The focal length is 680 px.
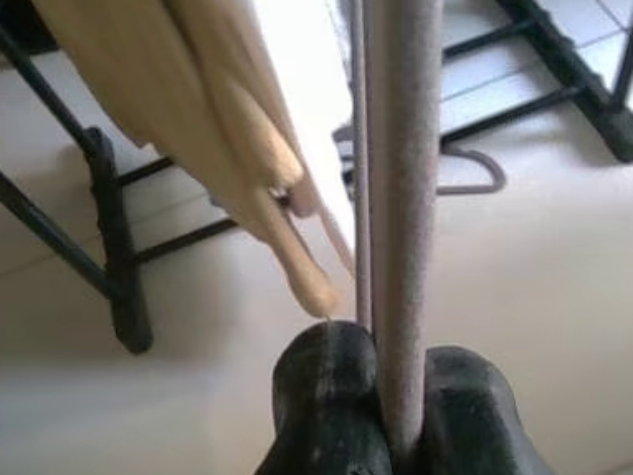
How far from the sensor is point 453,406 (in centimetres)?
7.0

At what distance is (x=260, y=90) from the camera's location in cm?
46.4

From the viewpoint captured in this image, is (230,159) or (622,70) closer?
(230,159)

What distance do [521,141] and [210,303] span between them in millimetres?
481

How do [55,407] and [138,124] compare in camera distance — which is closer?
[138,124]

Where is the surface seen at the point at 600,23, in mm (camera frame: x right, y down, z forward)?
(427, -318, 1031)

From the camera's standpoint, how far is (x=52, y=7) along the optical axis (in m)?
0.495

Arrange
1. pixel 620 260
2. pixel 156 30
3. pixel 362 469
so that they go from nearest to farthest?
1. pixel 362 469
2. pixel 156 30
3. pixel 620 260

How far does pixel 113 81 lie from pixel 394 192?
51.9 centimetres

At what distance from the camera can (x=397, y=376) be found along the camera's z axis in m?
0.068

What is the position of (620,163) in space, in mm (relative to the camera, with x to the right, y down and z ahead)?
(402, -97, 893)

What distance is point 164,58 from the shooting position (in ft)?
1.540

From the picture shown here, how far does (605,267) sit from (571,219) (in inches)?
3.13

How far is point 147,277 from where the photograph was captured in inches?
37.06

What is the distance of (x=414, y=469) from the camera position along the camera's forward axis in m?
0.070

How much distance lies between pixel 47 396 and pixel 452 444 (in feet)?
2.971

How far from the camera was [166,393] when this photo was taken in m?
0.840

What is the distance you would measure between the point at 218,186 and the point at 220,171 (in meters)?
0.019

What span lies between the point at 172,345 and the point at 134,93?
431 millimetres

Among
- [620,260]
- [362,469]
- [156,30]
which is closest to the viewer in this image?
[362,469]

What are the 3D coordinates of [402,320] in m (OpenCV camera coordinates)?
(0.008, 0.008, 0.064)

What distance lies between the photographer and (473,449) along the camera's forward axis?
6.4 cm

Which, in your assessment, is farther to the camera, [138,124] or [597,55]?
[597,55]
